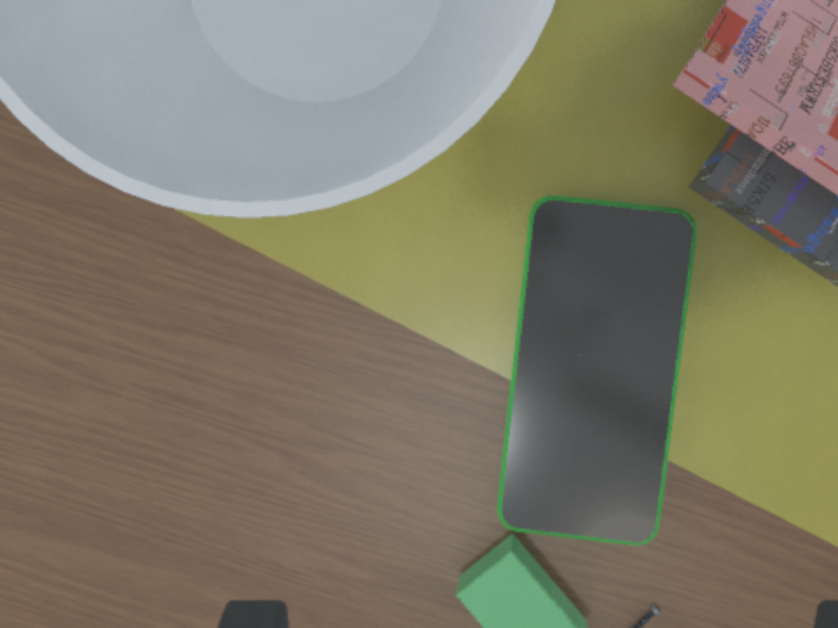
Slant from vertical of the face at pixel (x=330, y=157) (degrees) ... 25 deg
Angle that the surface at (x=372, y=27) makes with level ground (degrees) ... 0 deg
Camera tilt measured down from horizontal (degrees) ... 81 deg
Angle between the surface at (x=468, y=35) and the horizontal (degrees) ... 62 deg
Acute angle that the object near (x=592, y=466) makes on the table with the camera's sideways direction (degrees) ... 84 deg
